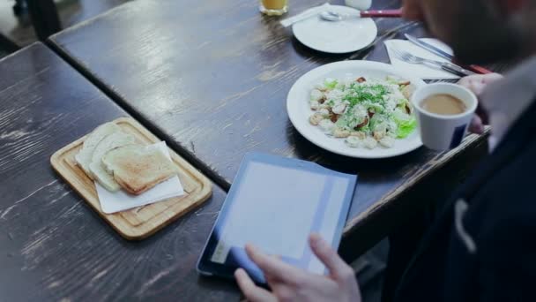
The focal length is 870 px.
The estimated width of the tablet is 0.7 ft.
At full length, the fork measures close to 0.6 ft.
From where the picture was taken, the white paper napkin located at <143, 199> is about 4.7 ft away.
Tip to tip, the white plate located at <343, 71> measures about 0.8 ft.
In real life, the cutlery on plate located at <444, 55> is about 0.6 ft long.
